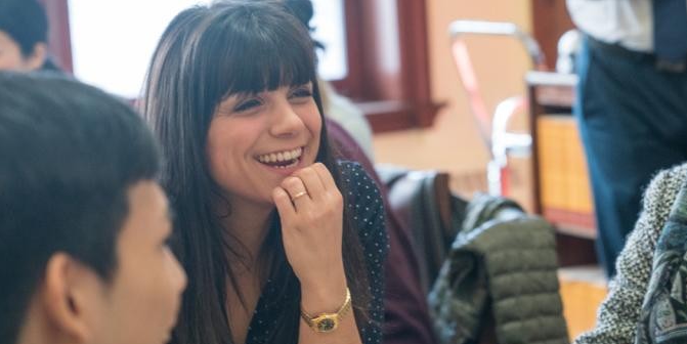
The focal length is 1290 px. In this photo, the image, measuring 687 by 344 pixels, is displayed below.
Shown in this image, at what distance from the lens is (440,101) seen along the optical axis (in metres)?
5.20

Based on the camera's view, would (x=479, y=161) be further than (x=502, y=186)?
Yes

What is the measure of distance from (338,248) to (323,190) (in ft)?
0.26

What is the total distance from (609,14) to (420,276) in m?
0.78

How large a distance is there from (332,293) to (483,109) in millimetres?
3427

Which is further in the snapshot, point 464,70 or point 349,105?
point 464,70

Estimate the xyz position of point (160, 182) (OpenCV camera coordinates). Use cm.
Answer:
(-24, 1, 170)

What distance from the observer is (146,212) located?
3.43ft

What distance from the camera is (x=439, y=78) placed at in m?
5.22

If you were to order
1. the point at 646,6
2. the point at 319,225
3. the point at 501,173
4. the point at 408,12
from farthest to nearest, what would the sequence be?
1. the point at 408,12
2. the point at 501,173
3. the point at 646,6
4. the point at 319,225

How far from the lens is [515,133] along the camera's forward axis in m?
5.41

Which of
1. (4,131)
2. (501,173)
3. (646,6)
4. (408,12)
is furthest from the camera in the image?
(408,12)

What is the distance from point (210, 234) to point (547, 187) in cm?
254

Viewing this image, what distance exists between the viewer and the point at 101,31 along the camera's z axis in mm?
4674

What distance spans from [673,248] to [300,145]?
0.51 meters

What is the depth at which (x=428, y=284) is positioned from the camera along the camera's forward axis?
8.50 feet

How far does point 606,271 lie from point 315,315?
1.50 m

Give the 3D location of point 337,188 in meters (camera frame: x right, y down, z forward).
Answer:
(-0.01, 0.02, 1.69)

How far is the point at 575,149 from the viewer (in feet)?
13.0

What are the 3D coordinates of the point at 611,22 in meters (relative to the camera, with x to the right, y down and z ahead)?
(0.58, -0.33, 2.80)

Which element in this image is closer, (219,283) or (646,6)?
(219,283)

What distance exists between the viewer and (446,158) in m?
5.28

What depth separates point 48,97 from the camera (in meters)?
1.01
